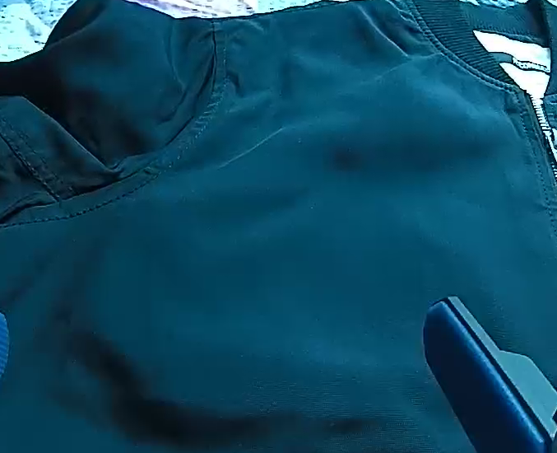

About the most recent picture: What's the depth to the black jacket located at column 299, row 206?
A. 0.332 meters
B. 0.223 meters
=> B. 0.223 meters
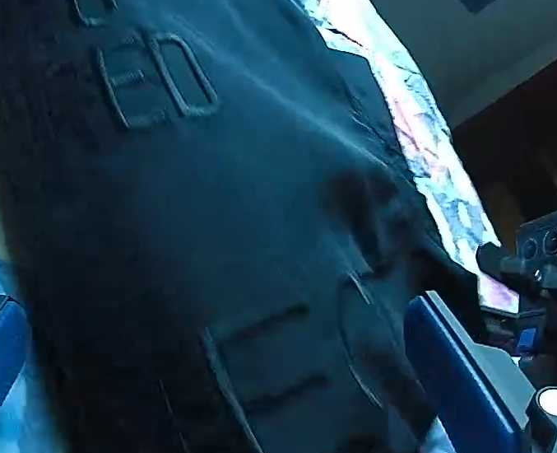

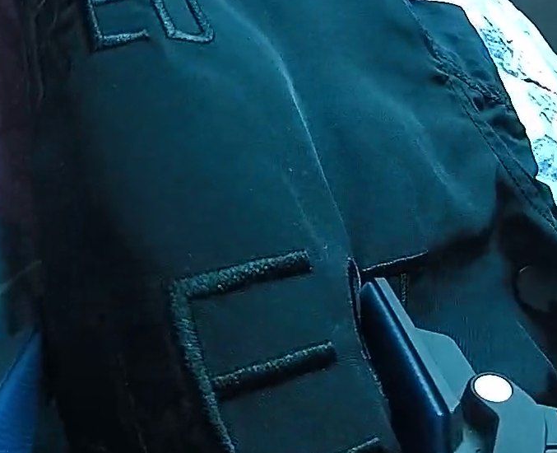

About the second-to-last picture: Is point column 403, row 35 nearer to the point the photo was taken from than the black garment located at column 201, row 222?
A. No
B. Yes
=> A. No
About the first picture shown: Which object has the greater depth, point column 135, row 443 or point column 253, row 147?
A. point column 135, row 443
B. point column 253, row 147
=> B. point column 253, row 147
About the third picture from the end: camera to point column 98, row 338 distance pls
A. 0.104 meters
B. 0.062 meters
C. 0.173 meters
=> C. 0.173 meters
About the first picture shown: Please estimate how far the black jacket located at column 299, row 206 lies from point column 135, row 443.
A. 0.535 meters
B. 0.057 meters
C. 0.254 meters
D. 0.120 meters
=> D. 0.120 meters
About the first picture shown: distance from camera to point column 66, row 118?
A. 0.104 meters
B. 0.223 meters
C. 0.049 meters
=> B. 0.223 meters
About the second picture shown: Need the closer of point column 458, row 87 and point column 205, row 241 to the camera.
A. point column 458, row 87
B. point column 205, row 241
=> B. point column 205, row 241
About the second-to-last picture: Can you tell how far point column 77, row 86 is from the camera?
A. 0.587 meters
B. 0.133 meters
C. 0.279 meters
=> B. 0.133 meters
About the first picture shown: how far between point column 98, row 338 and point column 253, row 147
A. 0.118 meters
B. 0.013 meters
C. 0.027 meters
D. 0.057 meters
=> A. 0.118 meters
